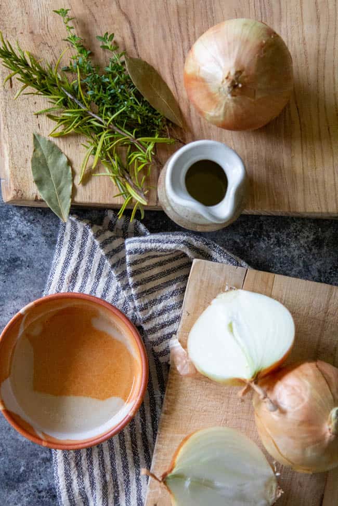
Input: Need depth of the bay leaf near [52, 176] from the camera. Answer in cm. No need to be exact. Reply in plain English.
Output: The depth of the bay leaf near [52, 176] is 62 cm.
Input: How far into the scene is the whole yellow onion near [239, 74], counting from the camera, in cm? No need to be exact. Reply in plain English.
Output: The depth at the whole yellow onion near [239, 74] is 54 cm.
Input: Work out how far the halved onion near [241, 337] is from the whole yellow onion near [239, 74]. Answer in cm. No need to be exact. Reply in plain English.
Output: The distance from the halved onion near [241, 337] to the whole yellow onion near [239, 74] is 19 cm.
